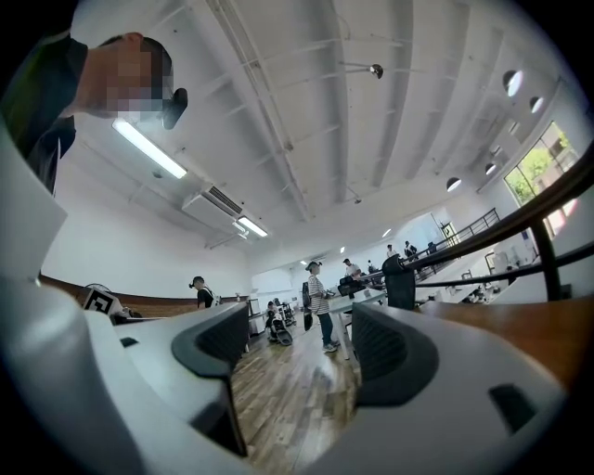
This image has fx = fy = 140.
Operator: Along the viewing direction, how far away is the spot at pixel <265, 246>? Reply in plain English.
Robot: The distance from the camera to the spot at pixel <265, 246> comes out to 5.00m.
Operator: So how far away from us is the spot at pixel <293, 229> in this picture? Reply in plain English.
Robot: In camera coordinates, the spot at pixel <293, 229> has a depth of 4.90m.
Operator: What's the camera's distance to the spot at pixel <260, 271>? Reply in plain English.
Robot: The spot at pixel <260, 271> appears at a camera distance of 4.78m.
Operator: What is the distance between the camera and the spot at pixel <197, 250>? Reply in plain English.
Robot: Looking through the camera, the spot at pixel <197, 250> is about 3.15m away.
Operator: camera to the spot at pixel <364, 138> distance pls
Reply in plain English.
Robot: Relative to the camera, the spot at pixel <364, 138> sits at a depth of 2.68m.
